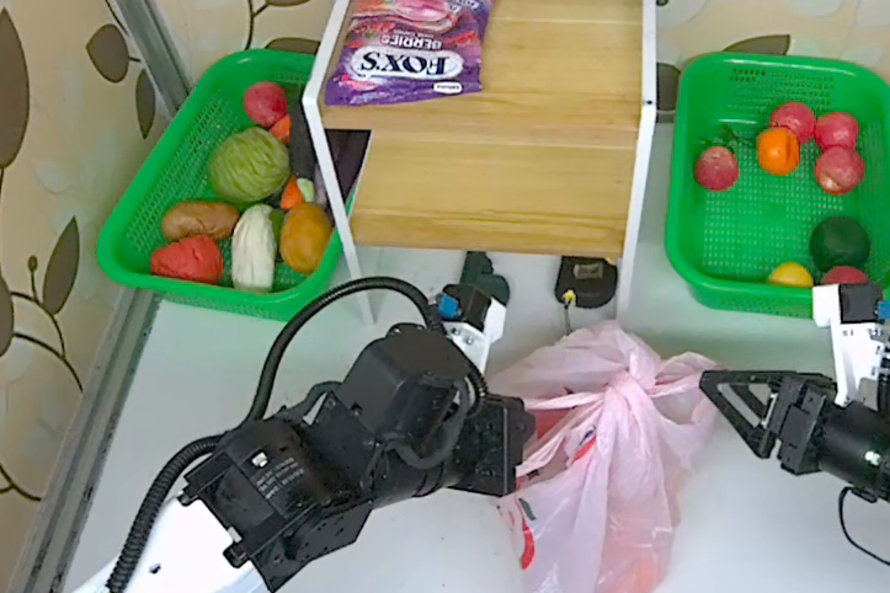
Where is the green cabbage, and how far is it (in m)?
(249, 164), 1.058 m
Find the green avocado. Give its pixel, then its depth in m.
(833, 242), 1.028 m
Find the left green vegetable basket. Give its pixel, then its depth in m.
(232, 212), 1.067 m
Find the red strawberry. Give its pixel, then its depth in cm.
(182, 257), 99.7 cm
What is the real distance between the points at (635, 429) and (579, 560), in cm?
11.4
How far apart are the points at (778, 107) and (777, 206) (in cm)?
13.7
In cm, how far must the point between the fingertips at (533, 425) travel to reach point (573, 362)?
6.9
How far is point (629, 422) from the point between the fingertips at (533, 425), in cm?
8.7
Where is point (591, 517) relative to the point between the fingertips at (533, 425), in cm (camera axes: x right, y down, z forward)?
4.6, 6.1, -4.3
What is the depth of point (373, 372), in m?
0.537
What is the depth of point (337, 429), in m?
0.546
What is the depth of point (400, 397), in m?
0.536
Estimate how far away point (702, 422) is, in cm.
74.9
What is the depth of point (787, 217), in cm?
111.9
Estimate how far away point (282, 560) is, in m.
0.496
